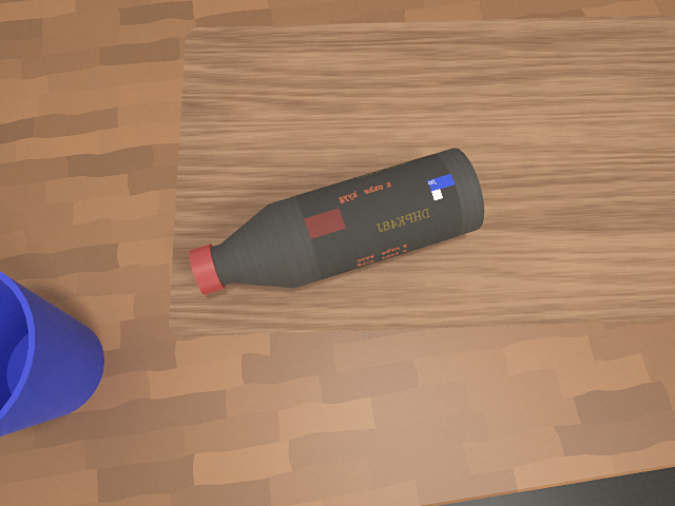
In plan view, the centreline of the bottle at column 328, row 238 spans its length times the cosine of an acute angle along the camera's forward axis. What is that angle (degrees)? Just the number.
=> 71
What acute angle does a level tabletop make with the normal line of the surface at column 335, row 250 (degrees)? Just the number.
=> 47
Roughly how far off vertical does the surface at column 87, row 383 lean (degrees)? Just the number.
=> 8
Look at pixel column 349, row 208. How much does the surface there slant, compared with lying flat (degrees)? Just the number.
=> 3
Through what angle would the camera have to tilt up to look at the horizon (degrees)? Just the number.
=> 74
